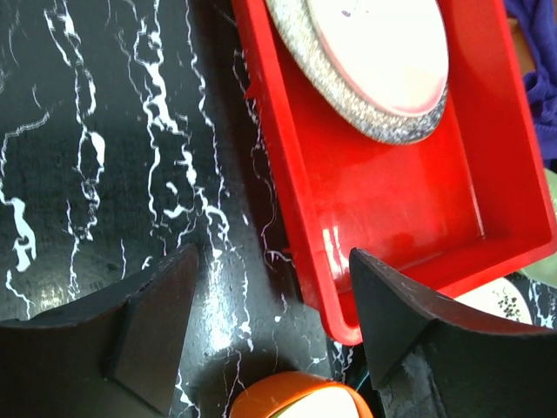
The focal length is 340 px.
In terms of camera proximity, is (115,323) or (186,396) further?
(186,396)

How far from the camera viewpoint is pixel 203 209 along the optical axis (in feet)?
0.968

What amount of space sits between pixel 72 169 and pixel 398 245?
1.034 ft

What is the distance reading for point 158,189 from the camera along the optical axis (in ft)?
0.927

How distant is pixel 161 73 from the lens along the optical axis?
293 millimetres

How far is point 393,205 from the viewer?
37.0 cm

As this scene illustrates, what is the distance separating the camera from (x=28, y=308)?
241 millimetres

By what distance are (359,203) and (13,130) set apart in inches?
11.91

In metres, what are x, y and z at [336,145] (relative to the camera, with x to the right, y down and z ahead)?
(0.058, -0.068, 0.349)

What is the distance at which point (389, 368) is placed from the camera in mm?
96

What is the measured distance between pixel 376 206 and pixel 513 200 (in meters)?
0.160

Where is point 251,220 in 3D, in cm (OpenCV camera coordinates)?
(-2.6, 0.8, 31.1)

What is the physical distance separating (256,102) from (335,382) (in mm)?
247

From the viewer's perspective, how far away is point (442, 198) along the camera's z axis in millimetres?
398

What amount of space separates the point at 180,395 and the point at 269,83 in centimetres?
25.5

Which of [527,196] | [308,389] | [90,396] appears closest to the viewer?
[90,396]

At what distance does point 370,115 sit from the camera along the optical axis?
0.321 meters

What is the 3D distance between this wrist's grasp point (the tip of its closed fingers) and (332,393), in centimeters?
15.2

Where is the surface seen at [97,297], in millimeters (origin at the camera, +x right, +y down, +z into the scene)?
(-47, 22, 86)

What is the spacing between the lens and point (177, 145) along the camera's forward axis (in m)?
0.292

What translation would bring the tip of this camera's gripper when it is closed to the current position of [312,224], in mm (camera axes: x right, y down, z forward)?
(26, -11, 97)

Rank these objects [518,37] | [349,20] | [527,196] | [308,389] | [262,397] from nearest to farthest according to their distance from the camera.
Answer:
[308,389]
[262,397]
[349,20]
[527,196]
[518,37]

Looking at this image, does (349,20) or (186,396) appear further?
(349,20)

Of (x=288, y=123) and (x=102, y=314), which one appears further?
(x=288, y=123)

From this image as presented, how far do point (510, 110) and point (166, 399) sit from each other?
41.7cm

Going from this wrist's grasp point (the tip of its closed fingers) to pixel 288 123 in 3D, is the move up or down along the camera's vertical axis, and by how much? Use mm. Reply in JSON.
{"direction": "up", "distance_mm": 84}

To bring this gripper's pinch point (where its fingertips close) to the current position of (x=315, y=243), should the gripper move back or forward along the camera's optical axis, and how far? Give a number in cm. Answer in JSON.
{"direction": "forward", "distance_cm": 9.5}
